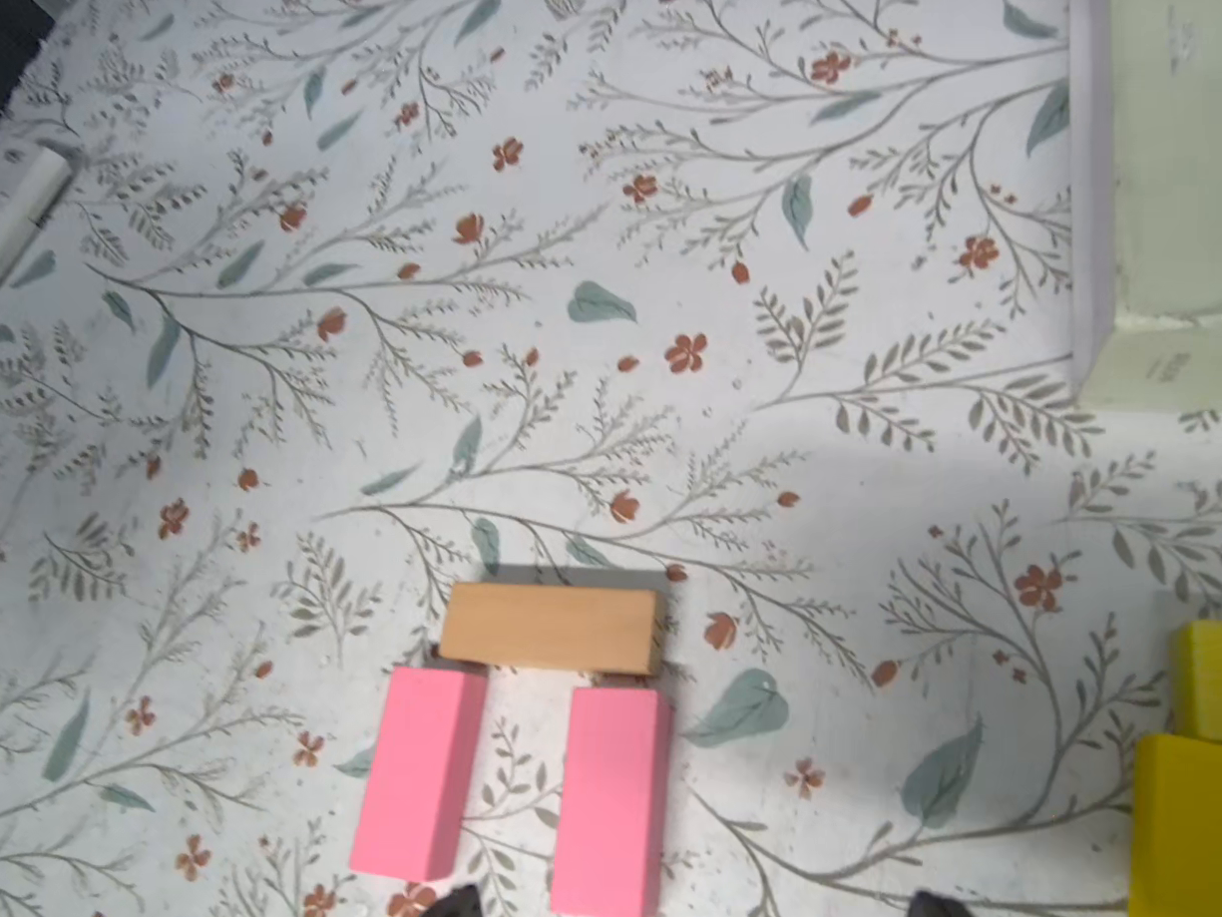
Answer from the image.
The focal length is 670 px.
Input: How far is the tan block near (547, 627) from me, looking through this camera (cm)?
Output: ~22.0 cm
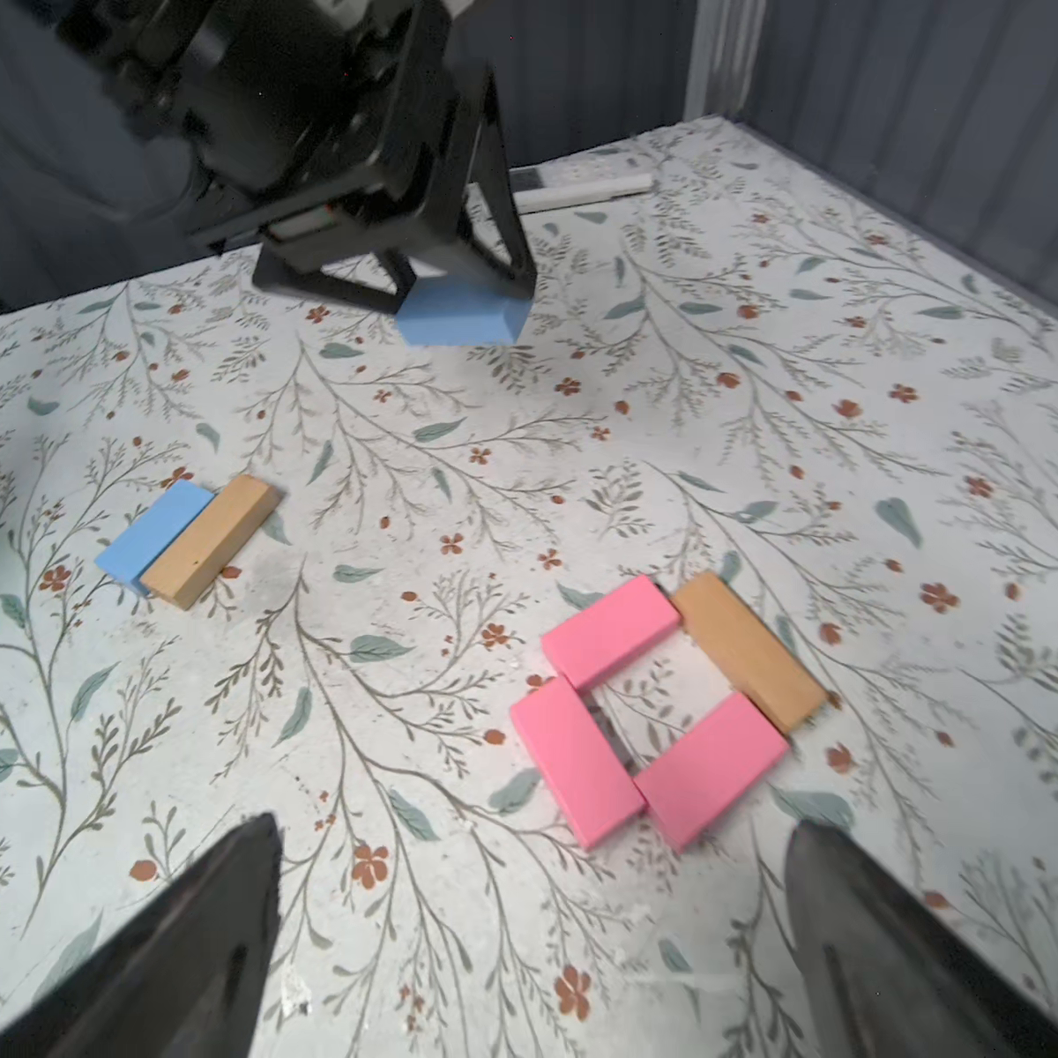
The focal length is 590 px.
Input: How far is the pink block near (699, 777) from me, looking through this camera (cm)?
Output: ~23.8 cm
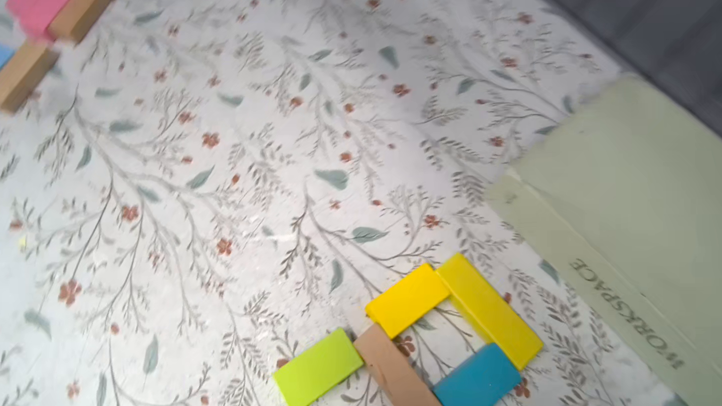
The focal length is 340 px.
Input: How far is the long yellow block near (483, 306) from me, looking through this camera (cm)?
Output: ~26.3 cm
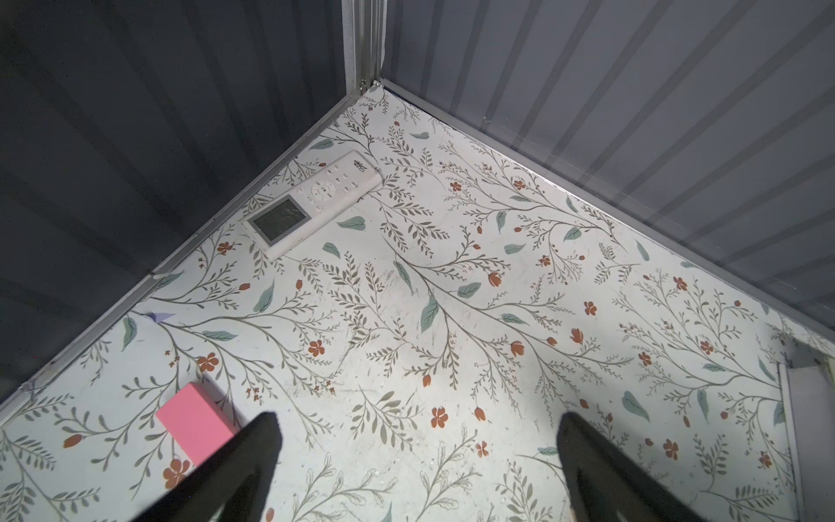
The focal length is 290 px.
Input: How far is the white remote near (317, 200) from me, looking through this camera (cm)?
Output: ~32.1 cm
